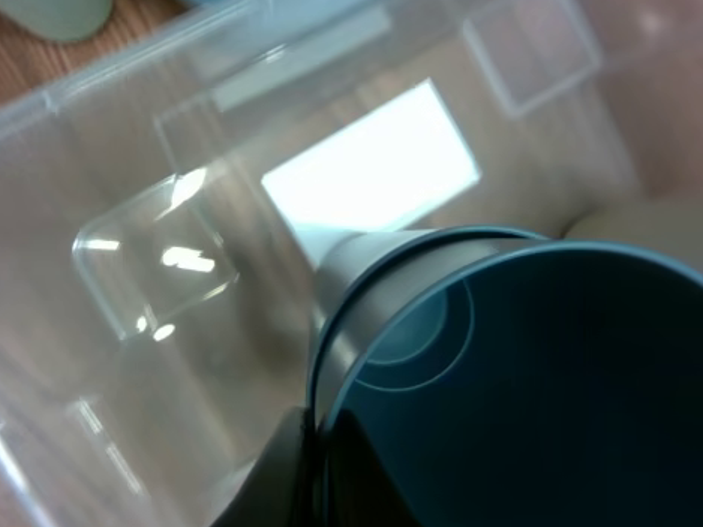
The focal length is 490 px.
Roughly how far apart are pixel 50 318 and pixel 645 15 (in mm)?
439

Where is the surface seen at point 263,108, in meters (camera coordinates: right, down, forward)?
(-0.055, -0.096, 0.295)

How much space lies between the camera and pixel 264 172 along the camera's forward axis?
294mm

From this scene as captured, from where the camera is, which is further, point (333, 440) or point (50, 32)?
point (50, 32)

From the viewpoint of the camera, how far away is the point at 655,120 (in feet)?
1.155

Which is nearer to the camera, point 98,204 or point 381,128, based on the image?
point 98,204

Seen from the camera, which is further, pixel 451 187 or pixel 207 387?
pixel 451 187

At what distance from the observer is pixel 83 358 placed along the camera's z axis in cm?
27.4

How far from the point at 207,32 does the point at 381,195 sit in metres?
0.165

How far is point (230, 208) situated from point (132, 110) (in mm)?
115

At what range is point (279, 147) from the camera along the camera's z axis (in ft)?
0.971

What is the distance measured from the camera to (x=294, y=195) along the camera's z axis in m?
0.296

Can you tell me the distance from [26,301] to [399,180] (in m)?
0.235

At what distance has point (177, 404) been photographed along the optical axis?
0.285 m

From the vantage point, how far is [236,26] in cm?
16.6

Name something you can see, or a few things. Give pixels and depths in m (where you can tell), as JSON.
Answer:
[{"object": "white label", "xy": [366, 150], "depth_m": 0.305}, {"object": "dark grey cup", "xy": [558, 384]}]

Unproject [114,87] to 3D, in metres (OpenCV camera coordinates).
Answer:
(-0.080, -0.060, 0.158)

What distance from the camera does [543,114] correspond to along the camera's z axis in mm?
332
